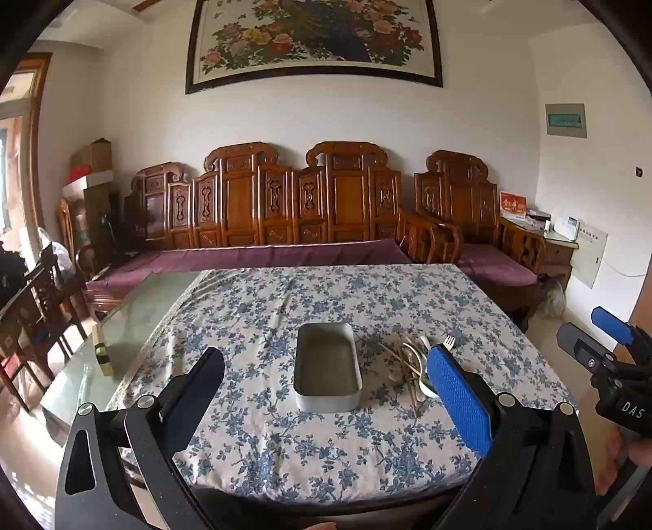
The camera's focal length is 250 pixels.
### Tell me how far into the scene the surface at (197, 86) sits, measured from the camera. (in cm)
It's roughly 121 cm from the lens.

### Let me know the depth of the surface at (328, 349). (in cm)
The depth is 57 cm.

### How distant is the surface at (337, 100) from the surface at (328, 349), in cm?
~153 cm

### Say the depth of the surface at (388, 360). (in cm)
53 cm or so.

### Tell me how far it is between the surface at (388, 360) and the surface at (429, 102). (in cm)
Around 171 cm, point to point.

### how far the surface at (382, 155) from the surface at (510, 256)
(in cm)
They're about 112 cm apart.

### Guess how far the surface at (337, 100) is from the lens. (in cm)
Close to 134 cm.

